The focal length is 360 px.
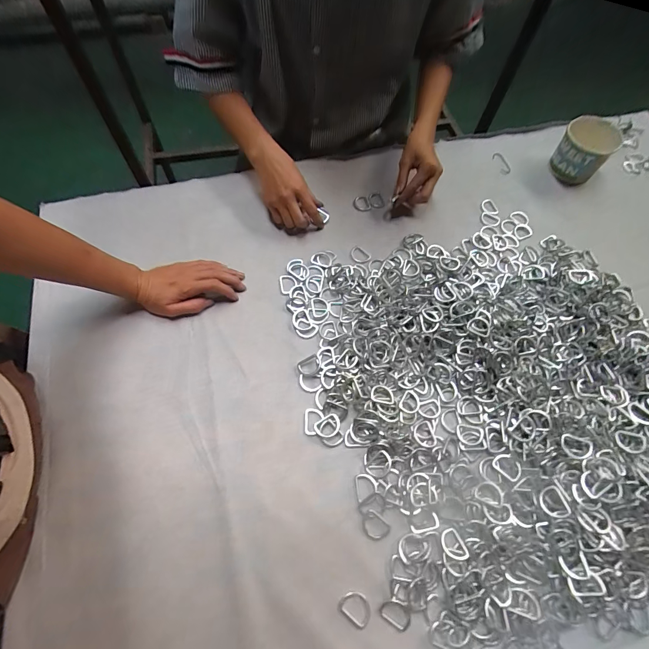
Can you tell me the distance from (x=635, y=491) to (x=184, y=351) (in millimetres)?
587

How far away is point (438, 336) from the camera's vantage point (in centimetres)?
50.2

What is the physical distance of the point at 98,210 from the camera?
0.565 meters

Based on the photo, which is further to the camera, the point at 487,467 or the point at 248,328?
the point at 248,328

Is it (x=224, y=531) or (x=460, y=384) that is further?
(x=460, y=384)

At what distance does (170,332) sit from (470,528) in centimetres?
46.4

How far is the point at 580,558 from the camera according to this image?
388mm

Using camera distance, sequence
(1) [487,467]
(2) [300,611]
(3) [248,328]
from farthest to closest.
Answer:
(3) [248,328] → (1) [487,467] → (2) [300,611]

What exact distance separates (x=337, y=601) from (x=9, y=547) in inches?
13.75

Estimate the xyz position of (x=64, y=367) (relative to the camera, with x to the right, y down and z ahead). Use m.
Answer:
(-0.344, 0.056, 0.472)

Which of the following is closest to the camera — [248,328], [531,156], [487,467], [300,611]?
[300,611]

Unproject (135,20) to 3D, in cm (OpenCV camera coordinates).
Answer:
(-72.4, -116.5, 136.7)

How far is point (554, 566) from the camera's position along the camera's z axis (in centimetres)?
39.1

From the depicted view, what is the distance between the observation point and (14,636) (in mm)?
361

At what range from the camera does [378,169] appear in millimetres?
703

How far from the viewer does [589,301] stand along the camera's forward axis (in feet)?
1.720

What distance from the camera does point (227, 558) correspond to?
15.53 inches

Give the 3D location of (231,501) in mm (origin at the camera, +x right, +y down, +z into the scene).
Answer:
(-109, 208, 419)

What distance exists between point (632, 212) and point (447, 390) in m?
0.488

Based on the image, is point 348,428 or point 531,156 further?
point 531,156

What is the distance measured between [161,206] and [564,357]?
0.653 meters

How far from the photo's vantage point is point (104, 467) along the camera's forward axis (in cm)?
43.0

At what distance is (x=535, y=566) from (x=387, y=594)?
0.550 ft
